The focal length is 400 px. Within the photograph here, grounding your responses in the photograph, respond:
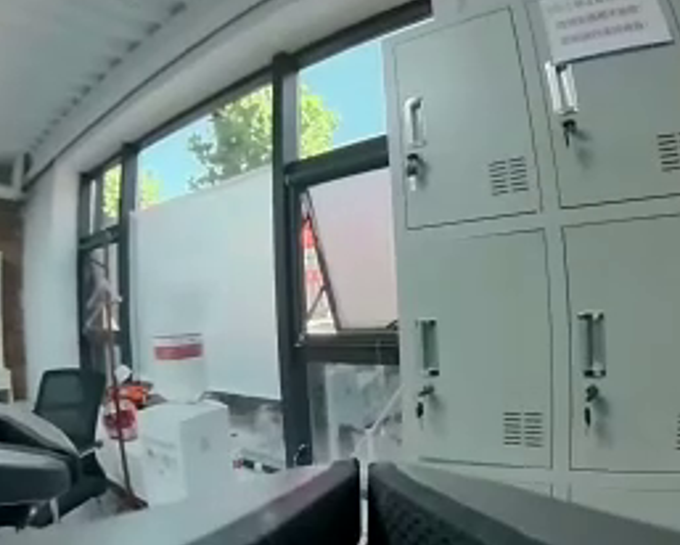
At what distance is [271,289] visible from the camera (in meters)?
2.14

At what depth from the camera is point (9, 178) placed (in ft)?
12.51

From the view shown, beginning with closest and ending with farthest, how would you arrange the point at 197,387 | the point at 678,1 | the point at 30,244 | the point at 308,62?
the point at 678,1
the point at 197,387
the point at 308,62
the point at 30,244

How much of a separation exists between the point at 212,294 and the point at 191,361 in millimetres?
822

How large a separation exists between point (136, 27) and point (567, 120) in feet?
8.71

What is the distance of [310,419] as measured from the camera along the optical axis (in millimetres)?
2015

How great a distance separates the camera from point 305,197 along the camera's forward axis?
2038 millimetres

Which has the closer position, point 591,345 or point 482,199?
point 591,345

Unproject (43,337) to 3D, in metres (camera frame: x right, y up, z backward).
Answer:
(-2.994, -0.665, -3.543)

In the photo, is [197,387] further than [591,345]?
Yes

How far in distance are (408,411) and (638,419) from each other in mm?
428

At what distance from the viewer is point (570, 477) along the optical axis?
60.0 centimetres

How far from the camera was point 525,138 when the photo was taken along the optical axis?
0.67 m

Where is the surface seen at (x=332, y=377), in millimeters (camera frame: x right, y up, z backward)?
(-43, -542, -2040)

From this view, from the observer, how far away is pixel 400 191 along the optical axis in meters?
0.82

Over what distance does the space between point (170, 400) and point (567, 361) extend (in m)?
1.58

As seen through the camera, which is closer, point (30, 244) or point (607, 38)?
point (607, 38)

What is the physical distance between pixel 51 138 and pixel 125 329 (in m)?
2.11

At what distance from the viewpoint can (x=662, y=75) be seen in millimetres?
524

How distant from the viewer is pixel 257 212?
2.22 metres

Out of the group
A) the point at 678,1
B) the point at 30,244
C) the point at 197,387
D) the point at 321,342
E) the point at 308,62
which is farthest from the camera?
the point at 30,244

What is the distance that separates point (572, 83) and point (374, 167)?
1209 mm

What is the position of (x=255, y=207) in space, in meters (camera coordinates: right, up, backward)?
(-0.482, 0.366, -2.231)
